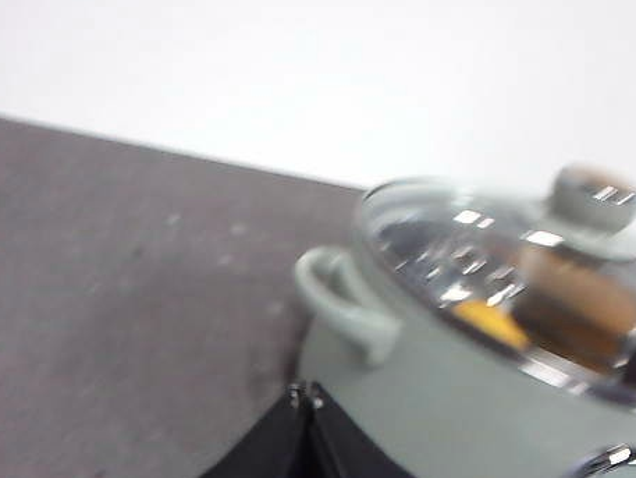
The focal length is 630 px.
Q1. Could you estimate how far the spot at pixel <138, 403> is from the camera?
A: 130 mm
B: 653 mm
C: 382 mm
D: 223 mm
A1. C

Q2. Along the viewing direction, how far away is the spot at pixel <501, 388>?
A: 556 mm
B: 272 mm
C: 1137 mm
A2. B

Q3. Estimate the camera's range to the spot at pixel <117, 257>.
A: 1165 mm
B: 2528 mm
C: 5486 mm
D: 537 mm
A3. D

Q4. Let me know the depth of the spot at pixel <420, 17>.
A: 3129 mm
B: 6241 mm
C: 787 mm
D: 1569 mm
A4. C

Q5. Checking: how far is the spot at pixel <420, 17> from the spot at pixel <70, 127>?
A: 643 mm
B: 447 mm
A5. B

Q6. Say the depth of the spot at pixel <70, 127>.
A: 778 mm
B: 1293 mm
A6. A

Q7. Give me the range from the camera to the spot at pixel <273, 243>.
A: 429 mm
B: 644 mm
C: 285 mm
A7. B

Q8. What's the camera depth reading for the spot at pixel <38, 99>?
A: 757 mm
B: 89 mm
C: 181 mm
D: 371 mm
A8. A

